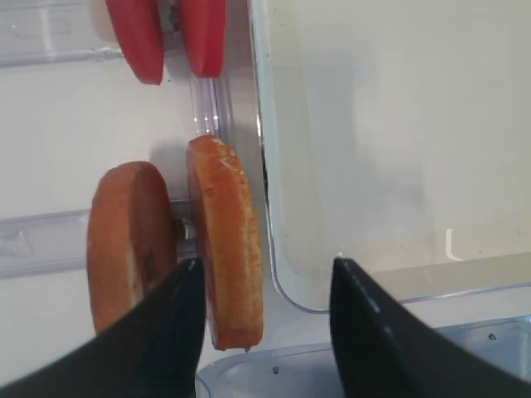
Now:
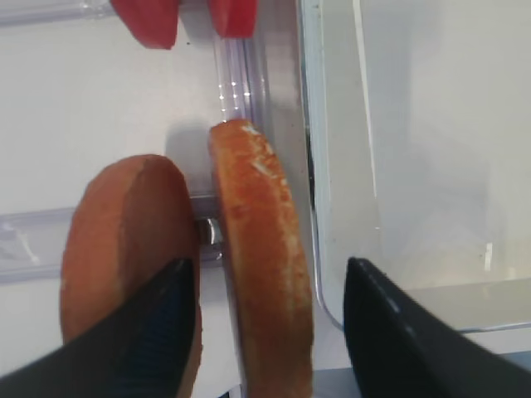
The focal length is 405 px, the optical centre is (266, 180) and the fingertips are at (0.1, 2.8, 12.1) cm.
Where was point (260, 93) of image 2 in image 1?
[226, 119]
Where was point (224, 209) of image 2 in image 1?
[200, 190]
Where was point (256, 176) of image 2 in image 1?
[223, 169]
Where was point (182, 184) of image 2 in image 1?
[164, 188]
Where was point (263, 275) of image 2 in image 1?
[228, 232]
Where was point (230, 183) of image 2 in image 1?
[204, 174]
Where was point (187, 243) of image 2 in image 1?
[168, 235]
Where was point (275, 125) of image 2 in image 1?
[237, 143]
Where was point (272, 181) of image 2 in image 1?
[234, 172]
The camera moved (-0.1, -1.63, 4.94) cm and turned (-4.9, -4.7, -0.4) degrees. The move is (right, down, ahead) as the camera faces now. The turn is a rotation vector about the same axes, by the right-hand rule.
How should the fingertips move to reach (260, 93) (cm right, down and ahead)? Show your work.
Same point in image 1: (226, 119)
Lens distortion: small
Without the rotation = (226, 119) rotated by (4.9, 4.7, 0.4) degrees = (260, 83)
Disparity in y = 83 - 93 = -10 px
Pixels from centre = 83 - 180 = -97 px
Depth = (focal length * move down - pixels from centre * move ahead) / disparity = (405 * (-1.63) - (-97) * 4.94) / (-10) = (-660.15 - (-479.18)) / (-10) = -180.97 / (-10) = 18.1 cm
Right of the camera = (x - centre x) * depth / focal length = (260 - 266) * 18.1 / 405 = -0.3 cm
Down from the camera = (y - centre y) * depth / focal length = (93 - 180) * 18.1 / 405 = -3.9 cm
From the fingertips = (right, down, depth) - fingertips = (-0.3, -3.9, 18.1) - (0.1, 2.8, 12.1) = (-0.4, -6.7, 6.0) cm
Between the fingers? no
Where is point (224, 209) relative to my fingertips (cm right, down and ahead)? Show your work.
Same point in image 1: (200, 190)
Lens distortion: small
Without the rotation = (200, 190) rotated by (4.9, 4.7, 0.4) degrees = (234, 155)
Disparity in y = 155 - 209 = -54 px
Pixels from centre = 155 - 180 = -25 px
Depth = (focal length * move down - pixels from centre * move ahead) / disparity = (405 * (-1.63) - (-25) * 4.94) / (-54) = (-660.15 - (-123.5)) / (-54) = -536.65 / (-54) = 9.9 cm
Right of the camera = (x - centre x) * depth / focal length = (224 - 266) * 9.9 / 405 = -1.0 cm
Down from the camera = (y - centre y) * depth / focal length = (209 - 180) * 9.9 / 405 = 0.7 cm
From the fingertips = (right, down, depth) - fingertips = (-1.0, 0.7, 9.9) - (0.1, 2.8, 12.1) = (-1.1, -2.1, -2.2) cm
Between the fingers? no
